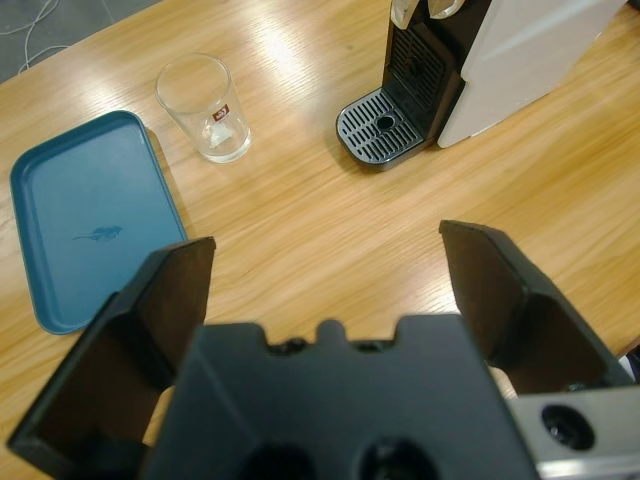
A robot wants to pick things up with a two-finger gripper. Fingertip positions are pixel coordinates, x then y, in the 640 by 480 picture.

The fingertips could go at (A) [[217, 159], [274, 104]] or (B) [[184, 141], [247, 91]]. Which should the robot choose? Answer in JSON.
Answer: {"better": "B", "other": "misses"}

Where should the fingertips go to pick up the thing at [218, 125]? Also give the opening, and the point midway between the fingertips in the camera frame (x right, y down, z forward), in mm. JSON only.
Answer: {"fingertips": [[163, 123], [243, 84]], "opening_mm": 90, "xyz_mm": [-126, -159, 304]}

